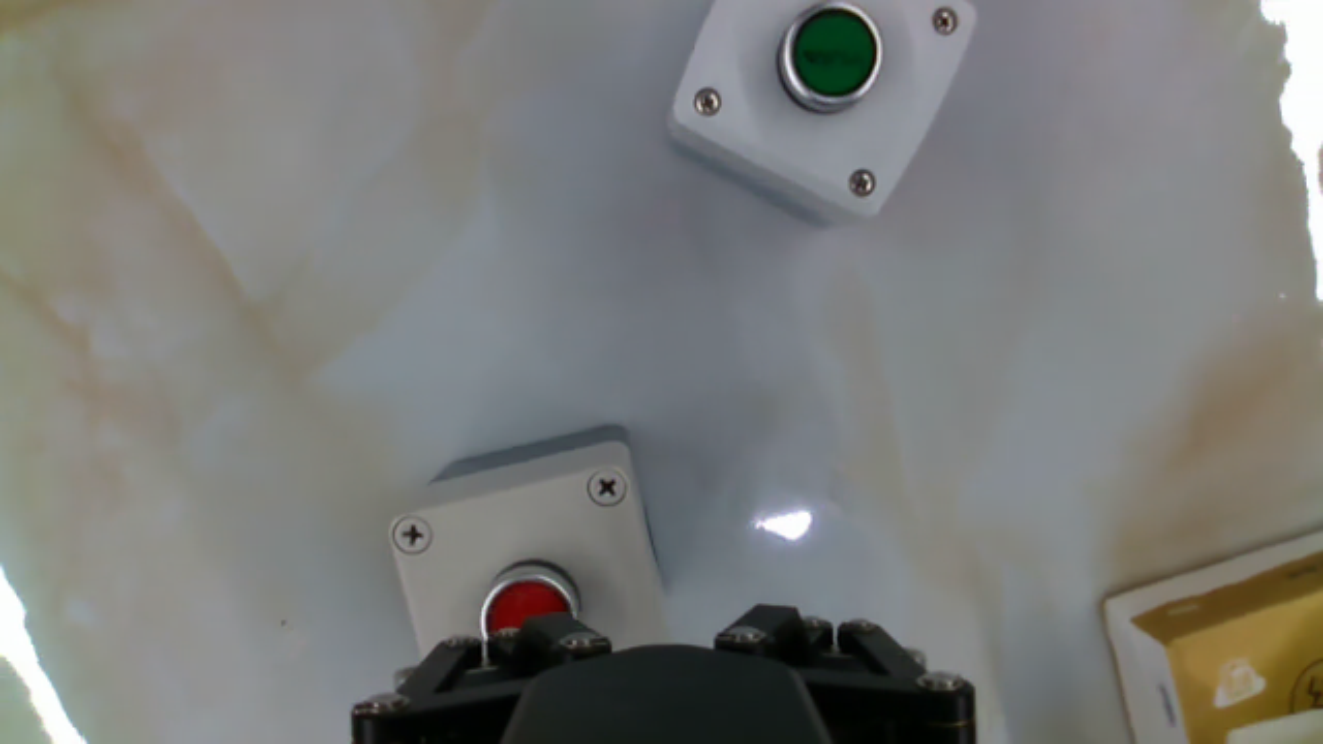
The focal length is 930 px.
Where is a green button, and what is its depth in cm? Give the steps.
Location: (834, 50)
Endpoints: (792, 52), (875, 52)
Size in pixels = 875 - 792 = 83 px
True size ≈ 2.4 cm
Distance = focal length · true size / size in pixels = 930 · 2.4 / 83 = 26.9 cm
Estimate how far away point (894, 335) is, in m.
0.366
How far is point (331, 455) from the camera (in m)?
0.364
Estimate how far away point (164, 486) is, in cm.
36.3
